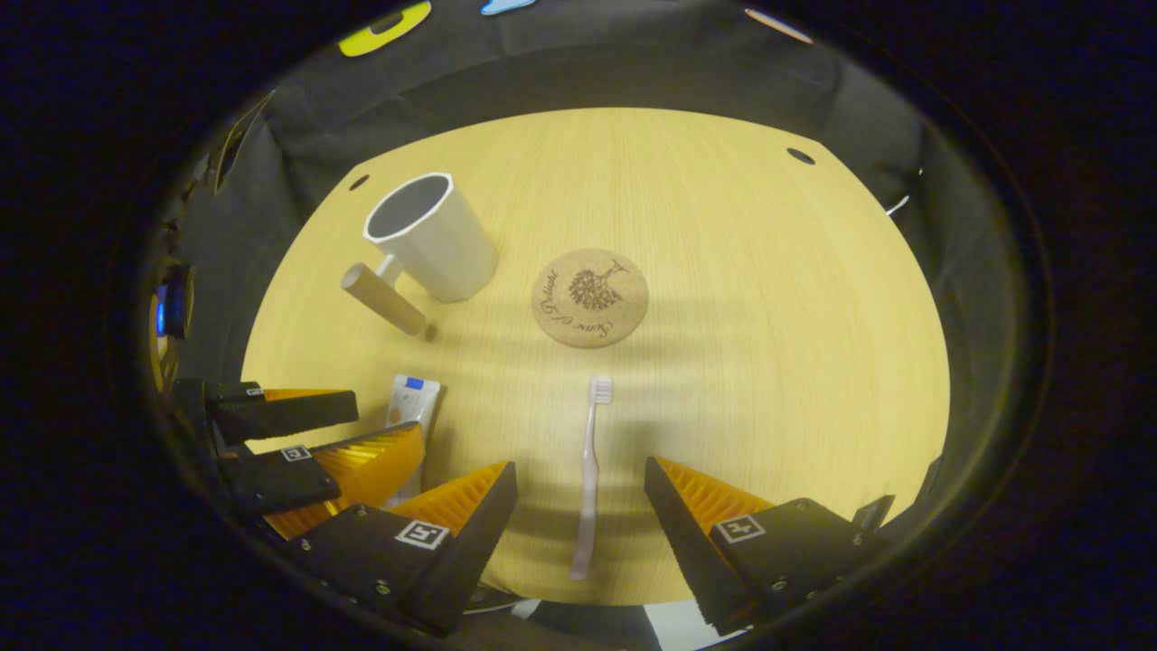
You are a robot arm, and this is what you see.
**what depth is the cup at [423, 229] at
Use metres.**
0.151 metres or so.

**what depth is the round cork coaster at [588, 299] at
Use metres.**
0.223 metres or so.

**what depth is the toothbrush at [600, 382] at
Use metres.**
0.196 metres or so.

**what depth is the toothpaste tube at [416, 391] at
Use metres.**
0.186 metres or so.

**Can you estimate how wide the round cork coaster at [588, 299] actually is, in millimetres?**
Something like 91 millimetres.

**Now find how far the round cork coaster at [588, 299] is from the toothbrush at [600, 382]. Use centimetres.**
I'd say 7.3 centimetres.

